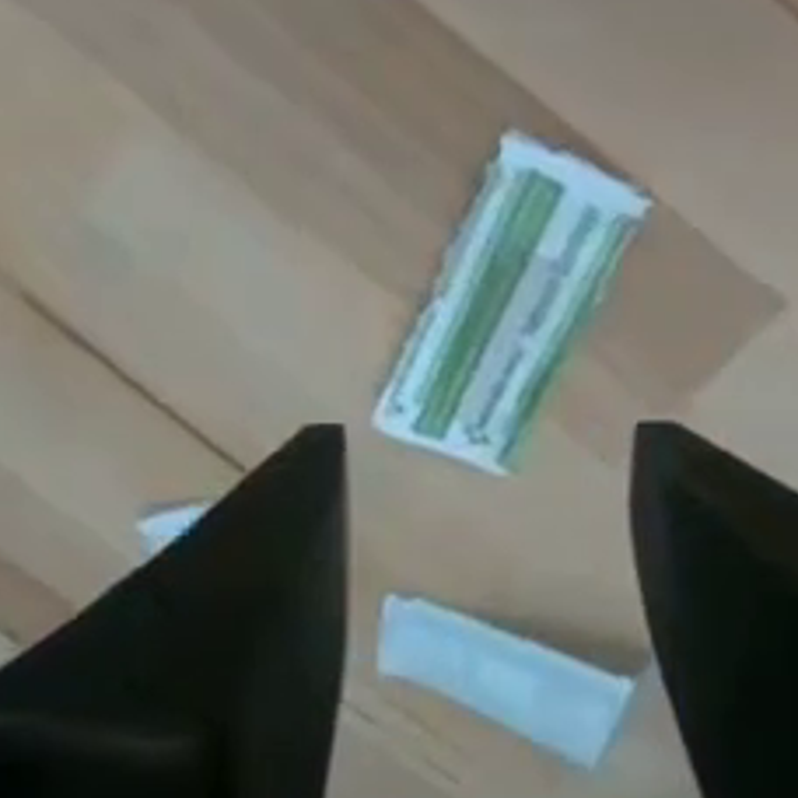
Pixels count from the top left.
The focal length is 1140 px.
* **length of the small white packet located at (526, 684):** 5.0 cm
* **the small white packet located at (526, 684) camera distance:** 22.4 cm
